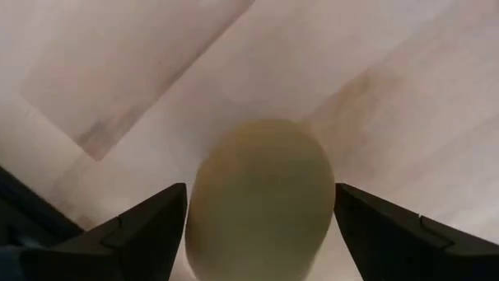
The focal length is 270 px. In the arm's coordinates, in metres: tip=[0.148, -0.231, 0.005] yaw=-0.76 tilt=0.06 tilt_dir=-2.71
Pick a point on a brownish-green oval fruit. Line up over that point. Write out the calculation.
Brownish-green oval fruit: pixel (260, 202)
Where the gripper would land: (262, 197)
Error right in the picture ~ -0.002 m
Error up in the picture ~ 0.009 m
Picture right, in the arm's axes = (cos(yaw), sin(yaw)) = (cos(-0.76), sin(-0.76)) = (0.725, -0.689)
Picture up, in the arm's axes = (-sin(yaw), cos(yaw)) = (0.689, 0.725)
Move = error right * picture right + error up * picture up = -0.002 * (0.725, -0.689) + 0.009 * (0.689, 0.725) = (0.005, 0.008) m
New position = tip + move = (0.148, -0.231) + (0.005, 0.008) = (0.153, -0.223) m
Distance to move = sqrt(0.005**2 + 0.008**2) = 0.009 m
Lined up before the move (within 0.02 m)? 0.009 < 0.02, so yes
